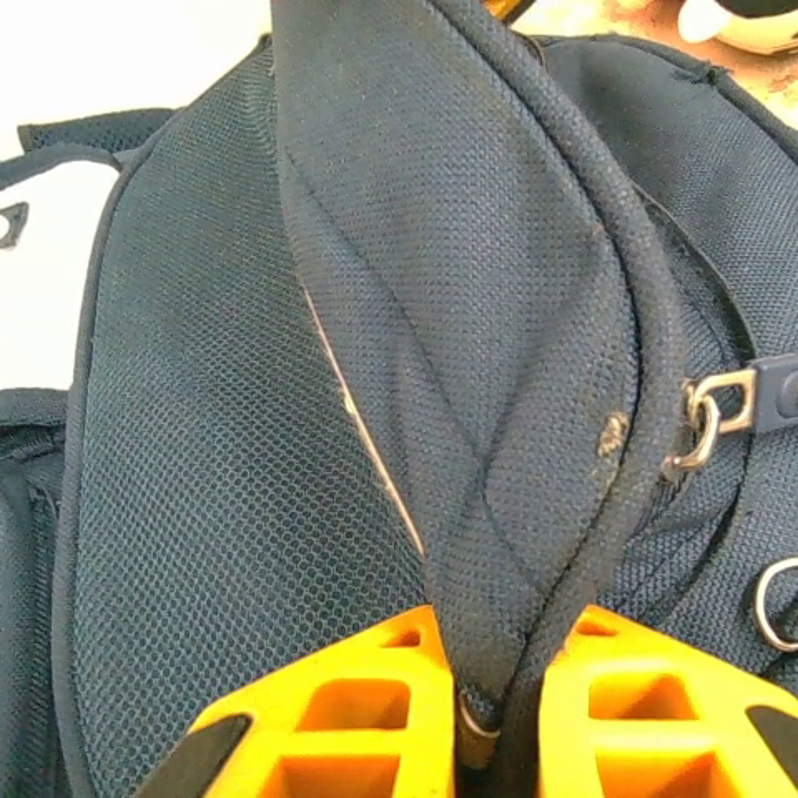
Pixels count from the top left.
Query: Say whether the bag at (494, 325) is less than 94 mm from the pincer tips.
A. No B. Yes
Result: B. Yes
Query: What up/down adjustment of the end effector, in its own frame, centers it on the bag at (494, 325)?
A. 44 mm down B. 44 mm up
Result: B. 44 mm up
